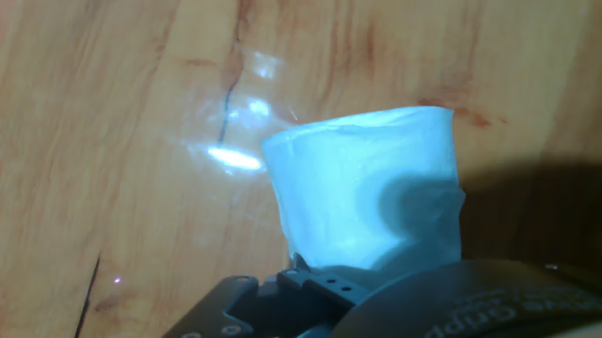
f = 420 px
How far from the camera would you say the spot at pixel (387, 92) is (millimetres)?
298 millimetres
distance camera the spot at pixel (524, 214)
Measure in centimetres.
29.9 centimetres
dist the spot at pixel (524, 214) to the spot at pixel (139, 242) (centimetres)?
27.0 centimetres
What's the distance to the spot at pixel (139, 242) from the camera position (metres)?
0.300 metres
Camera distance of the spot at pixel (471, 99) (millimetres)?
298 millimetres
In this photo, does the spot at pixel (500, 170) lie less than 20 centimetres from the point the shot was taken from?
No
